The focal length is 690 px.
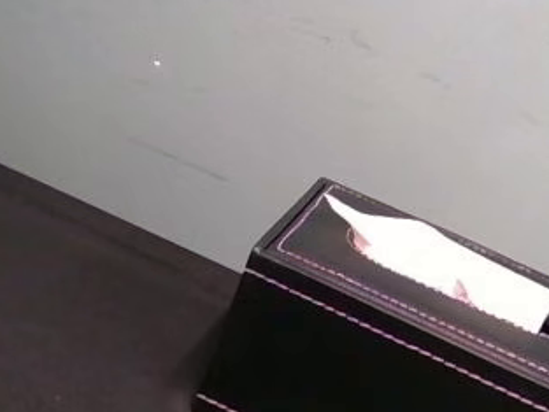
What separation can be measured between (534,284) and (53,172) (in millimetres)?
613

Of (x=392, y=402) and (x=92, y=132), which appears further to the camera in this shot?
(x=92, y=132)

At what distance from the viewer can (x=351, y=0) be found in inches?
25.72

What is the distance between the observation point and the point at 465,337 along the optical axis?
0.288 metres

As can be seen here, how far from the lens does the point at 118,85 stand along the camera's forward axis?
74.6 cm

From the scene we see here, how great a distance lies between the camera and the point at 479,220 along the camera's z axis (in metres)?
0.678

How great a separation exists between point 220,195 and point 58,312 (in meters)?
0.393

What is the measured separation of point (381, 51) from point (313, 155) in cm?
12.0

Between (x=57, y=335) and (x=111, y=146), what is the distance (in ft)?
1.466

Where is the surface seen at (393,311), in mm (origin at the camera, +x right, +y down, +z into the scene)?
(49, 44, 288)

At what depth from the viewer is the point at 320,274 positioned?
0.295 metres

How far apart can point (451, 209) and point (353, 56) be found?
17.5 centimetres

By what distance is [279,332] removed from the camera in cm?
30.3

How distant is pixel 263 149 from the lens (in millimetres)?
719

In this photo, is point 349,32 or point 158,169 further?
point 158,169

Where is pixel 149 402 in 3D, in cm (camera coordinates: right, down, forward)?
(-6.1, 9.5, 32.7)

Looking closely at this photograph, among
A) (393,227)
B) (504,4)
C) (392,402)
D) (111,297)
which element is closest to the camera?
(392,402)

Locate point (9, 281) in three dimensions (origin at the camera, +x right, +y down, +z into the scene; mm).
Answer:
(-147, 42, 375)

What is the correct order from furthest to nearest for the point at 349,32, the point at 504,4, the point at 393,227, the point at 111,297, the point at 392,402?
the point at 349,32 → the point at 504,4 → the point at 111,297 → the point at 393,227 → the point at 392,402

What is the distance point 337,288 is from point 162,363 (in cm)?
11.9

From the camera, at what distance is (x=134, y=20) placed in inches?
28.33

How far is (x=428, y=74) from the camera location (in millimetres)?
652

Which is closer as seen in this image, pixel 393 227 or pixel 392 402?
pixel 392 402
